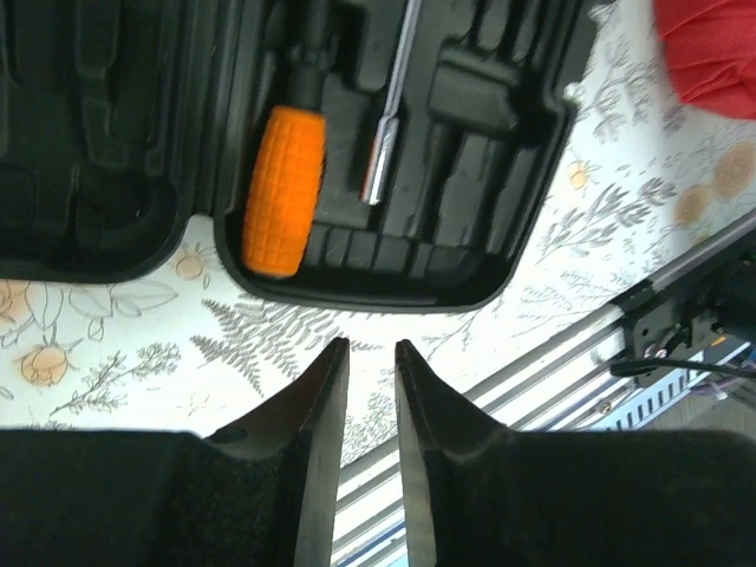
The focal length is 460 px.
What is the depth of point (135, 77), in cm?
15.7
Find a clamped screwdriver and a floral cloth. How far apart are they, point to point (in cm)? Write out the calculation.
Clamped screwdriver: pixel (285, 188), depth ~ 16.8 cm
Floral cloth: pixel (171, 349), depth ~ 21.0 cm
Difference across the image ~ 8.9 cm
Depth difference = 21.0 - 16.8 = 4.2 cm
Straight-line distance = sqrt(difference across the image**2 + depth difference**2) = sqrt(8.9**2 + 4.2**2) = 9.8 cm
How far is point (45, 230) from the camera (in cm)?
15.9
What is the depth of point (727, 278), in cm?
32.6
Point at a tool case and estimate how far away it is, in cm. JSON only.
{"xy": [137, 103], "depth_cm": 16.0}
